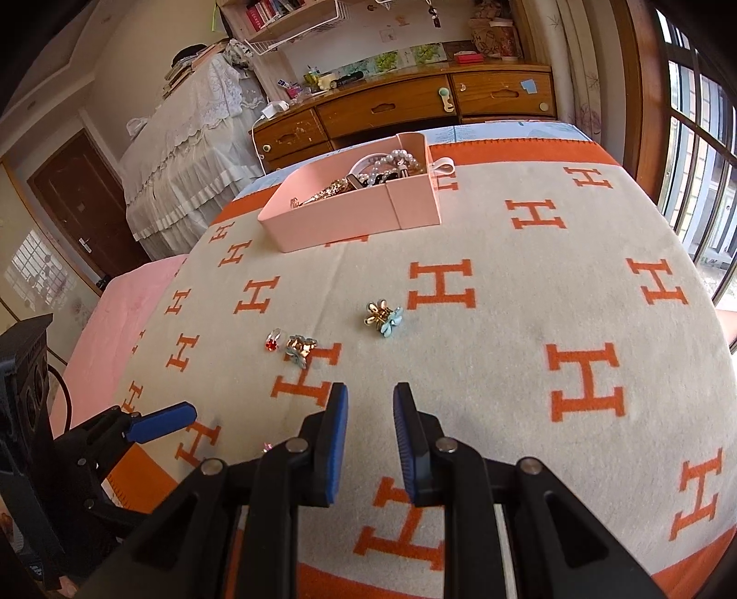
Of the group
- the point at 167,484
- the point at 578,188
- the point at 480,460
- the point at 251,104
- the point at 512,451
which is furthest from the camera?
the point at 251,104

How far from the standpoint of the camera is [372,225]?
0.796 ft

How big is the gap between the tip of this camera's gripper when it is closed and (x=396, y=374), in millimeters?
35

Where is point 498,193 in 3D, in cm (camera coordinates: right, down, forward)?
(12.3, -11.8, 23.0)

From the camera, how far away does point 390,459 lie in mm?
132

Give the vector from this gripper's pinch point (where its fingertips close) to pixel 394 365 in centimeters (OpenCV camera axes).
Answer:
(1.4, -0.8, 3.6)

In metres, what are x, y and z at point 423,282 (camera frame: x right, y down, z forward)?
(0.038, -0.025, 0.196)

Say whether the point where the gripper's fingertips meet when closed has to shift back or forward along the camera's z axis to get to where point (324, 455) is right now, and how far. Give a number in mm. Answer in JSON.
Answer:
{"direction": "back", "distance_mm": 54}

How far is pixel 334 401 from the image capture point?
0.345 feet

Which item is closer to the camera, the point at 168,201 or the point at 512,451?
the point at 512,451

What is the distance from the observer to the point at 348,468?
5.34 inches

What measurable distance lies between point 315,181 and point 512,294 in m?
0.289

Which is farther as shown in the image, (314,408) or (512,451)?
(314,408)

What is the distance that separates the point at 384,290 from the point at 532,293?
0.104 metres

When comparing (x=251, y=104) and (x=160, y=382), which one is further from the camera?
(x=251, y=104)

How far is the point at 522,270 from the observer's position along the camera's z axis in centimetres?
17.2

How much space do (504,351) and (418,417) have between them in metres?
0.079

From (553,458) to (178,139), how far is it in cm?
176.8

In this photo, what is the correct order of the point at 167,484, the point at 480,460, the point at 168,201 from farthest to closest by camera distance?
the point at 168,201 → the point at 167,484 → the point at 480,460

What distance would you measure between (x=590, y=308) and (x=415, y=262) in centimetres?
13.2

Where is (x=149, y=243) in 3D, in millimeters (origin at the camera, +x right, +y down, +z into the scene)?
(-1778, -593, 1700)

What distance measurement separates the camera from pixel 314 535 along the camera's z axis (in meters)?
0.116

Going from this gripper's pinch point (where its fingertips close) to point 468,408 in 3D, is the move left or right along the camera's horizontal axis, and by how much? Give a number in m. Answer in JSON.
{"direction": "right", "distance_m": 0.050}

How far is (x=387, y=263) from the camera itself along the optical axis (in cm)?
22.0

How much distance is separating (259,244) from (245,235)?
2.28 inches

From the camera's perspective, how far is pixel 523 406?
12.4cm

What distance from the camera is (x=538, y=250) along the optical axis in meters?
0.176
